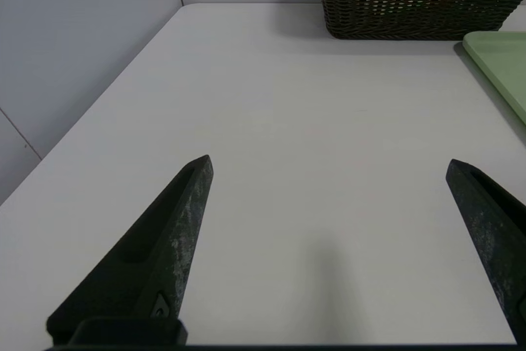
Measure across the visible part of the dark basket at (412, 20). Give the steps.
Real span ~ 23.6 cm
Opposite edges: (324, 19), (506, 19)
Apparent span = 506 - 324 = 182 px
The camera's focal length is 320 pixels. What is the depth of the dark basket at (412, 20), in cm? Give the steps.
Distance from the camera = focal length * real span / apparent span = 320 * 23.6 / 182 = 41.5 cm
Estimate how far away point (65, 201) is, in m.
0.230
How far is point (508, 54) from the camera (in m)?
0.396
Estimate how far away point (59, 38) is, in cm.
29.6
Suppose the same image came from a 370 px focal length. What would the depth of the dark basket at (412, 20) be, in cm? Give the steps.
Distance from the camera = focal length * real span / apparent span = 370 * 23.6 / 182 = 48.0 cm
